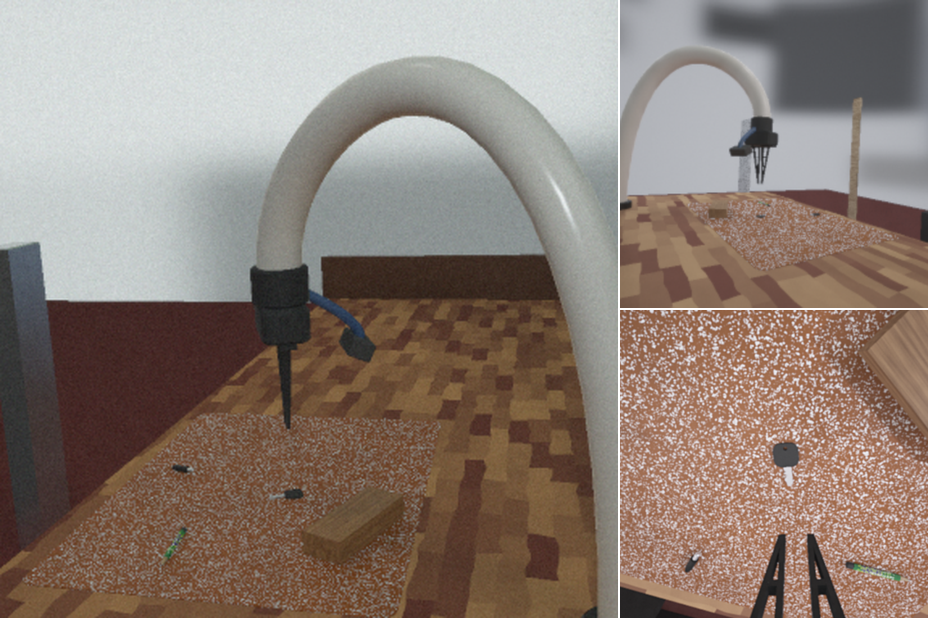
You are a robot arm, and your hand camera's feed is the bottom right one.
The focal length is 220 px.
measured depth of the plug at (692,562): 275 mm
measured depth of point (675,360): 181 mm
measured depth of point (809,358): 166 mm
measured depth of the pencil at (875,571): 255 mm
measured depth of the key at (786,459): 205 mm
